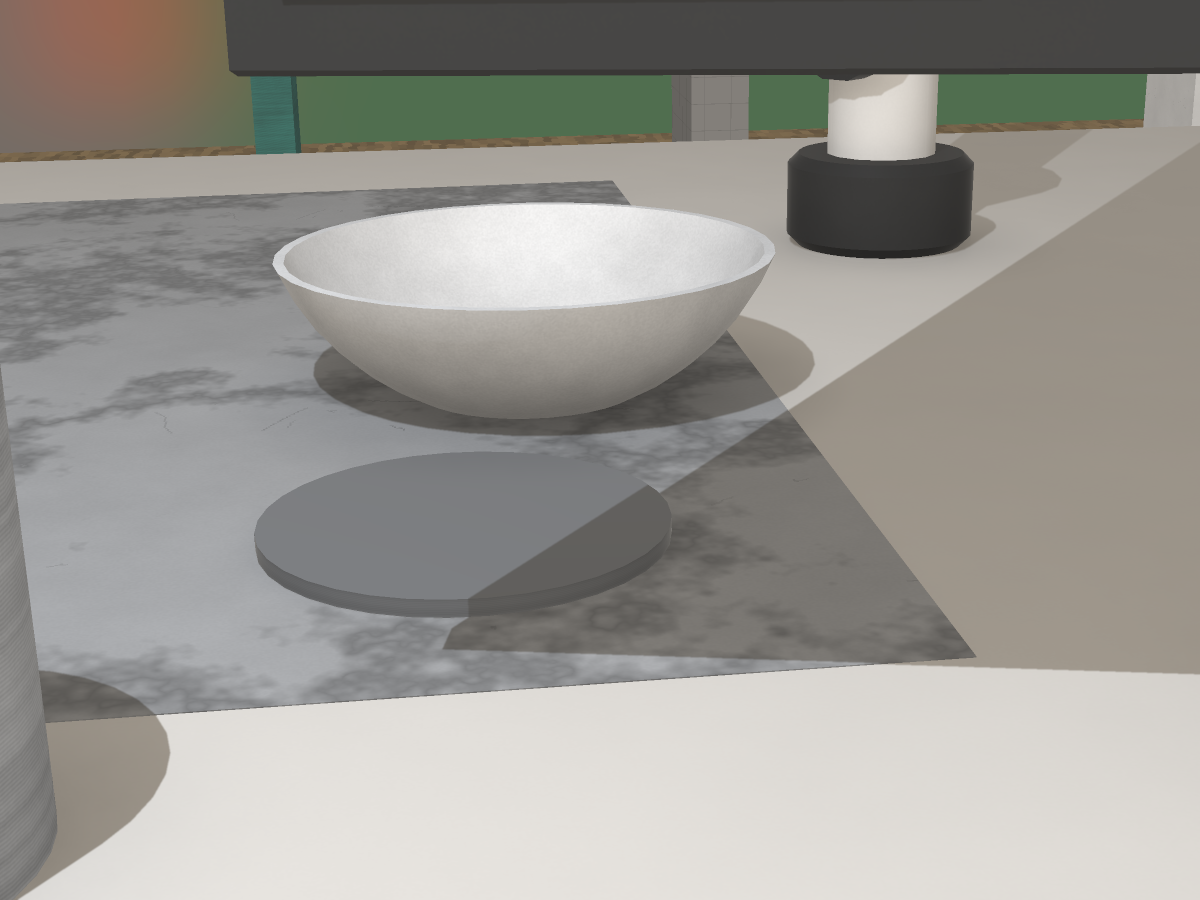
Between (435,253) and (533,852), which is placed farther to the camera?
(435,253)

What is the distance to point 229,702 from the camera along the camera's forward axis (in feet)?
1.094

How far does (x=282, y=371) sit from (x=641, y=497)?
6.47 inches

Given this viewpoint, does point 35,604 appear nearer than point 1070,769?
No

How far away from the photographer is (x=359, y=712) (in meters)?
0.329

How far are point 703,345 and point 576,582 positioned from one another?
0.132 m

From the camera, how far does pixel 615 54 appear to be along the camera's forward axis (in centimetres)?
27.1

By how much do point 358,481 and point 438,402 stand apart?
0.059 meters

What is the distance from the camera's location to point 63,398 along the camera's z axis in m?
0.521

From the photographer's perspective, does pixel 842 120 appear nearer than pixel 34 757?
No

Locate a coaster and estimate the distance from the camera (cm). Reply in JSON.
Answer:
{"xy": [463, 534], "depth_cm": 40.2}

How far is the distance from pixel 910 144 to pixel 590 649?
377mm

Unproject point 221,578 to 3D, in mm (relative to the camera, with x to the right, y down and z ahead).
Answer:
(-82, 28, 390)

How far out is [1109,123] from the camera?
5.081 meters

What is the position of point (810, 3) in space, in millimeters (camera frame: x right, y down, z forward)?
(31, -66, 266)

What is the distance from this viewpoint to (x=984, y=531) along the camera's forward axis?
410 millimetres

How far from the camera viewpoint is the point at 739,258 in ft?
1.742

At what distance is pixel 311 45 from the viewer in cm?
27.5
